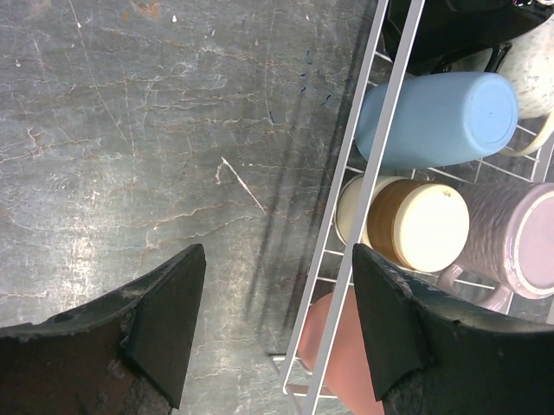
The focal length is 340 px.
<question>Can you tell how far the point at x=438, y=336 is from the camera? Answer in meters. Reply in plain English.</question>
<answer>0.068 meters or so.</answer>
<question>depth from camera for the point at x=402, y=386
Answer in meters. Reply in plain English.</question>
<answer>About 0.088 meters.</answer>
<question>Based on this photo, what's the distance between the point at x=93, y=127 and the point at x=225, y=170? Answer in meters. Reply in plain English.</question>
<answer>My estimate is 0.113 meters.</answer>
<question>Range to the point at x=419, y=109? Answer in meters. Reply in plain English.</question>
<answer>Its depth is about 0.238 meters.</answer>
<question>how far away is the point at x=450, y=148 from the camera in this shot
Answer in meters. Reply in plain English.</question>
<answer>Estimated at 0.226 meters.</answer>
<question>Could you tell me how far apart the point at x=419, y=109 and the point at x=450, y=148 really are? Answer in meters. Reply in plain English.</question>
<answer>The distance is about 0.036 meters.</answer>
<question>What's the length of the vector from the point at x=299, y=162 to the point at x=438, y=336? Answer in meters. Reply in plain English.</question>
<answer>Around 0.278 meters.</answer>
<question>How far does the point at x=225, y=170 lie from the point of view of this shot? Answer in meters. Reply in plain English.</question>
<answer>The point at x=225, y=170 sits about 0.312 meters away.</answer>
